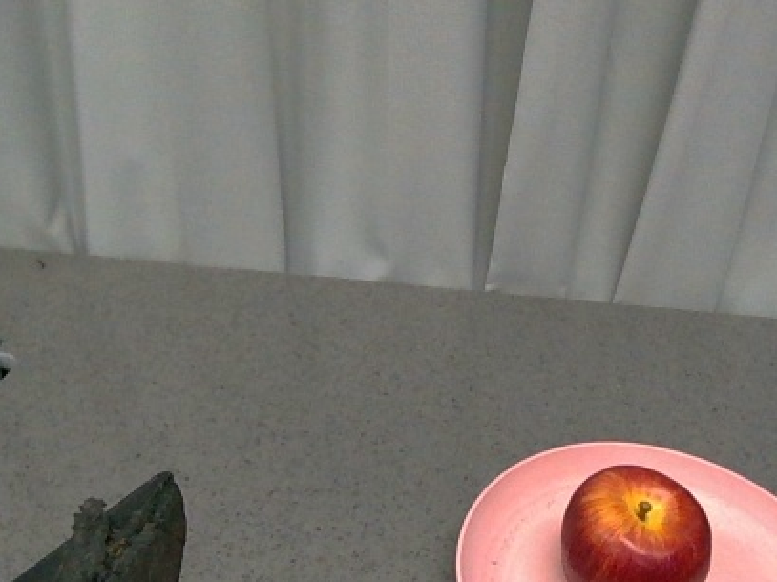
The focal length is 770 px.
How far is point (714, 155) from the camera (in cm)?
64.9
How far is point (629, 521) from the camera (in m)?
0.40
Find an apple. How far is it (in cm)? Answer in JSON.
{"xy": [636, 531], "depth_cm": 39.1}
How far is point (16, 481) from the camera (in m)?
0.50
